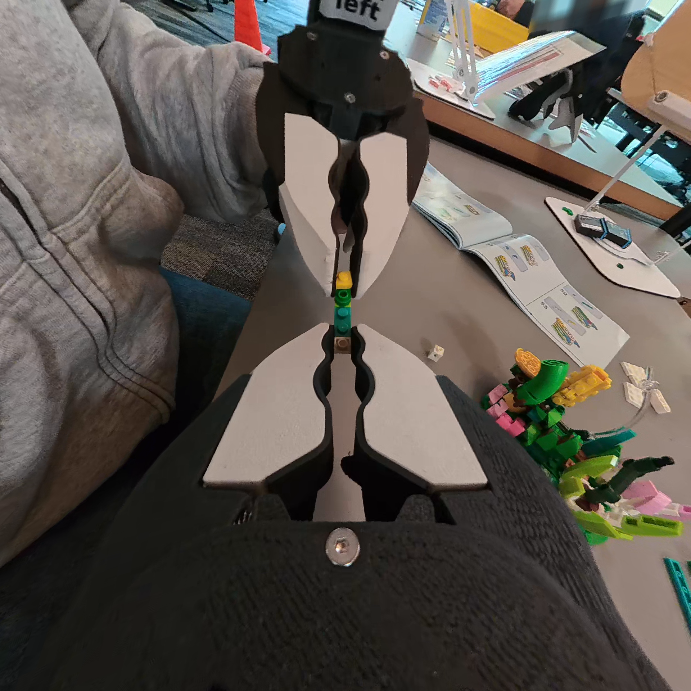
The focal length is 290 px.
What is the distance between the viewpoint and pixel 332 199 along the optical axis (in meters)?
0.139

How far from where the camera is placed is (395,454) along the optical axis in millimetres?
70

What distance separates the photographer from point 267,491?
64mm

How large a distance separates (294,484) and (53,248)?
0.151 m

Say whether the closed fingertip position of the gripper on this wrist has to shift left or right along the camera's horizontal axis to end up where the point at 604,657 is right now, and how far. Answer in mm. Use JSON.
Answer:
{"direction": "right", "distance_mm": 35}

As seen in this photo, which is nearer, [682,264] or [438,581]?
[438,581]

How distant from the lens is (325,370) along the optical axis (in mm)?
100

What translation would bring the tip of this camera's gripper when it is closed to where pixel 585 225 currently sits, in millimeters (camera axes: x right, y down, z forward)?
(391, -187, 327)

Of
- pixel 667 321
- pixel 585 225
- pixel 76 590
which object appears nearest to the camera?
pixel 76 590

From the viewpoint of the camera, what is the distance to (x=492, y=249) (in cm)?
34.4

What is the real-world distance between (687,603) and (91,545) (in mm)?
394

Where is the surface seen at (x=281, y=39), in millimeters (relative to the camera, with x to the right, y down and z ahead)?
(-33, -158, 150)

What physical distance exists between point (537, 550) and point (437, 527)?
0.062ft

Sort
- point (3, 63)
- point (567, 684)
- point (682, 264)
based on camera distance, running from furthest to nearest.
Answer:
1. point (682, 264)
2. point (3, 63)
3. point (567, 684)

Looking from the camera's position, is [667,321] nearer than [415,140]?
No

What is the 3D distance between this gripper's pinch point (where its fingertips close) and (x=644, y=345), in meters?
0.411

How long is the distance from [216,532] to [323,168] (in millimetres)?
150

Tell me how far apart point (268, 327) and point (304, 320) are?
0.028 m

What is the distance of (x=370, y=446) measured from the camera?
0.072 metres

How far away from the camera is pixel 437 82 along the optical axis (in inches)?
21.89

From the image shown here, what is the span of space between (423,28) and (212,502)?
140.2 cm

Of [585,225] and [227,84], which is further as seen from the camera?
[585,225]

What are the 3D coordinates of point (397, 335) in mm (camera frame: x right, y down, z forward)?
(44, -9, 243)

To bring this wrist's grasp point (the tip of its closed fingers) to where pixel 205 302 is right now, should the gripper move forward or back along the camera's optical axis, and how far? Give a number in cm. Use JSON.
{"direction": "forward", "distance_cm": 20.1}

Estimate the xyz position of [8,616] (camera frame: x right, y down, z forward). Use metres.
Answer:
(-0.206, 0.165, 0.177)

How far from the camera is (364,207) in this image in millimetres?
141

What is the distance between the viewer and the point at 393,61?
6.42 inches
